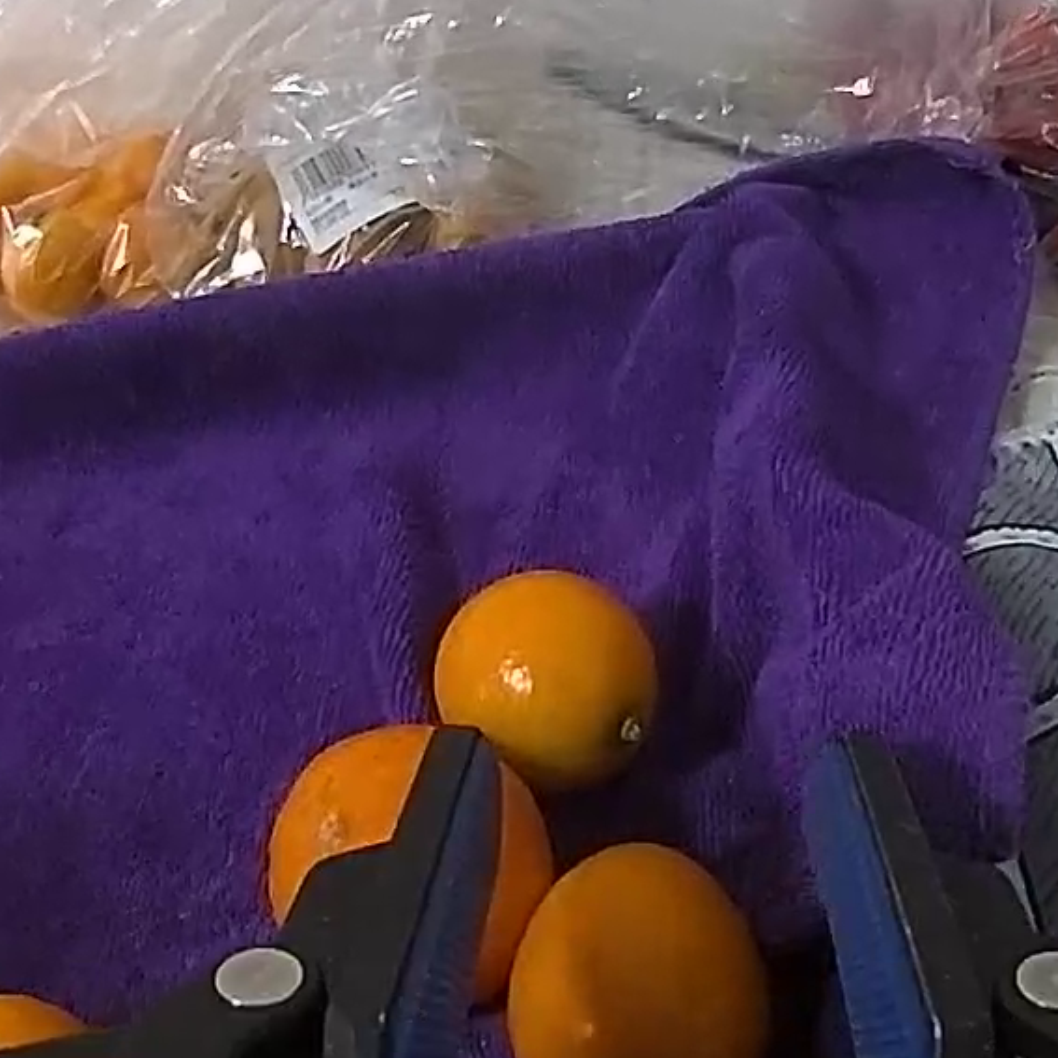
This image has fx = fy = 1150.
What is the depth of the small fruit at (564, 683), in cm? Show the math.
Physical span ≈ 3.3 cm
Endpoints: (461, 609), (642, 740)
Apparent span = √((642 - 461)² + (740 - 609)²) = 223 px
Distance = focal length × physical span / apparent span = 1150 × 3.3 / 223 = 17.0 cm
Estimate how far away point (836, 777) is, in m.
0.108
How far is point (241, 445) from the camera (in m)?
0.250
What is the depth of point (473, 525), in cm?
22.2
